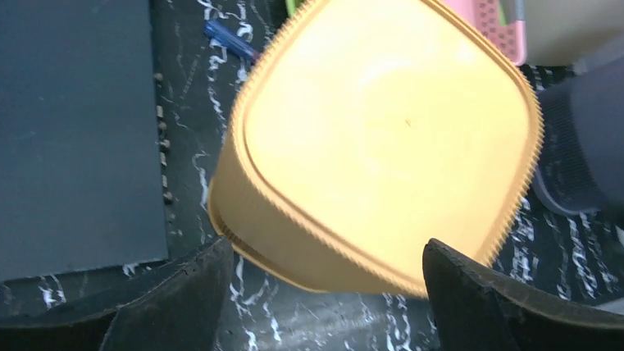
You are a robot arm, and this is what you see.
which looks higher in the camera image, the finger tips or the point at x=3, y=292 The finger tips.
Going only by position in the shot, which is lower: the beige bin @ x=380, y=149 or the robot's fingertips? The robot's fingertips.
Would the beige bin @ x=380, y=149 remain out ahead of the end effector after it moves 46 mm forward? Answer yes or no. Yes.
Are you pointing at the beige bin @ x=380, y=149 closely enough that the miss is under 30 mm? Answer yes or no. No.
